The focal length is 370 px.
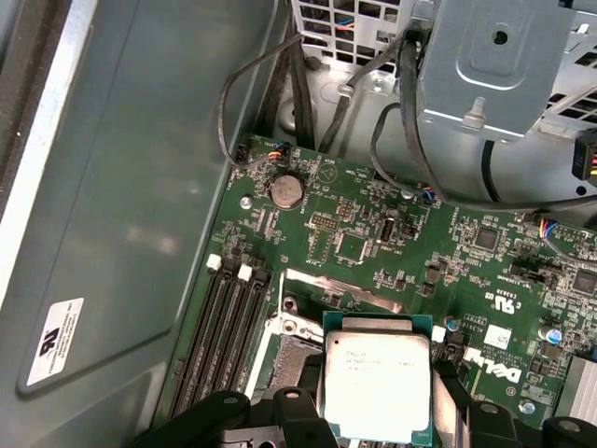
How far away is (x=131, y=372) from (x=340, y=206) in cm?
15.1

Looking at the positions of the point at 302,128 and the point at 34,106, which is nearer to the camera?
the point at 34,106

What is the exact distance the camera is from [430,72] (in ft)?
0.472

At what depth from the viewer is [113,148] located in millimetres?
129

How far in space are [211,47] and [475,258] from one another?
0.600ft

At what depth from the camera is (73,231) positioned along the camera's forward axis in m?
0.123

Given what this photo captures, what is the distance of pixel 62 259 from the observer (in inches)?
4.80

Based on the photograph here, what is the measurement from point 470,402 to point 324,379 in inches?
2.25

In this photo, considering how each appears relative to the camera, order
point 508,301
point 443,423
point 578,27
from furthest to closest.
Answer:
point 508,301 > point 578,27 > point 443,423

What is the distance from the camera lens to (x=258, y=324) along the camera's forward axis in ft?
0.761

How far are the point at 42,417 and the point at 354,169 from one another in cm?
19.3

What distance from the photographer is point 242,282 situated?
0.744ft

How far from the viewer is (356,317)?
6.31 inches

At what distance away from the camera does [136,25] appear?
4.74 inches

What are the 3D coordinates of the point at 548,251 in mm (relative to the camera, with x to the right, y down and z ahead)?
(145, 12, 211)

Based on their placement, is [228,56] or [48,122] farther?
[228,56]

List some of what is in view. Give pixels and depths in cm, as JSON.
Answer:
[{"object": "case wall", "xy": [140, 204], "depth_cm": 15.7}, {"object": "cpu cover", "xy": [343, 287], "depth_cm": 22.6}, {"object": "drive cage", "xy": [504, 56], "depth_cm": 13.9}]

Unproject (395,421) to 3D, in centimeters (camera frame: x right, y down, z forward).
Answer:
(3.9, 7.6, 14.7)
